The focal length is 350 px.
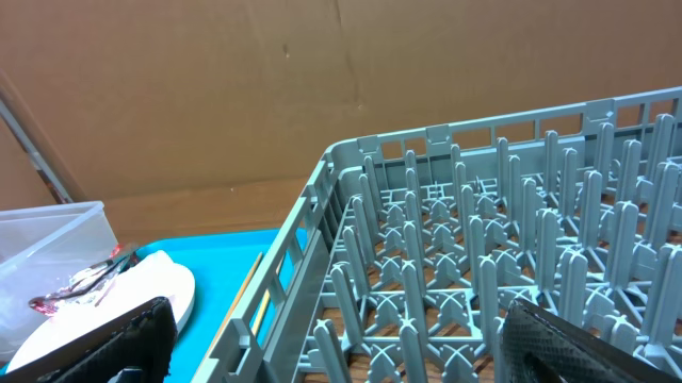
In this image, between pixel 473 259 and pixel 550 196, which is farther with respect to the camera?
pixel 550 196

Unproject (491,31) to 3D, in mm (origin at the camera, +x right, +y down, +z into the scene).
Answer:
(217, -225, 484)

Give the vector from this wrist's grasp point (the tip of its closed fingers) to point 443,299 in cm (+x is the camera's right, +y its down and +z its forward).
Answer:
(8.9, 5.7, 19.4)

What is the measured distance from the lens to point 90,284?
41.1 centimetres

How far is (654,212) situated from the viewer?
0.914 ft

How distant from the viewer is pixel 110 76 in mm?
671

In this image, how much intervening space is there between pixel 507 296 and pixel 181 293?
13.25 inches

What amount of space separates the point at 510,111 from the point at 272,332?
1.558ft

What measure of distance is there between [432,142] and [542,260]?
221 millimetres

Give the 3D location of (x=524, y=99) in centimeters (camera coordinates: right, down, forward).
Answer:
(28.0, -13.7, 51.5)

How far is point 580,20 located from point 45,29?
0.910m

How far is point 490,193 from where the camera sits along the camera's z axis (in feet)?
1.364

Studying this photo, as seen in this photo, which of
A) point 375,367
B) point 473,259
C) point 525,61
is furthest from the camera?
point 525,61

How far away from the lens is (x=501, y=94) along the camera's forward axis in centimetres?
51.9

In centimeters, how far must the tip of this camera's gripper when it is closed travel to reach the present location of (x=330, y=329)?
11.8

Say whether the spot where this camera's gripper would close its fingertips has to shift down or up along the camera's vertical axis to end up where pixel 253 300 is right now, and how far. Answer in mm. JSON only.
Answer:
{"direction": "down", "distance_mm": 39}

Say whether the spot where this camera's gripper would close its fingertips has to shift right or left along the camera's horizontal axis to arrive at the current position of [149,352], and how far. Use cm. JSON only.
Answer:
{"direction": "left", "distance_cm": 4.6}

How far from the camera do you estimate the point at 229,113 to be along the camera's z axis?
25.38 inches

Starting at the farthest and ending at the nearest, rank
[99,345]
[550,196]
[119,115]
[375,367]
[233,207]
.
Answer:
[119,115], [233,207], [550,196], [375,367], [99,345]

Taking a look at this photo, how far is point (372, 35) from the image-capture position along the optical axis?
52.3cm

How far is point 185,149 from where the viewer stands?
0.711 meters

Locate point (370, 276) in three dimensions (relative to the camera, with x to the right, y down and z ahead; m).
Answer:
(0.033, 0.089, 0.359)

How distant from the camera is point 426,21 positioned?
1.631 feet

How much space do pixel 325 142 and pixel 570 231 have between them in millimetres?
401

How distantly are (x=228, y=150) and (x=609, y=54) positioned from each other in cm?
63.4

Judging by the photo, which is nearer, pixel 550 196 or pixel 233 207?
pixel 550 196

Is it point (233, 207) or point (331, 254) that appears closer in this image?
point (331, 254)
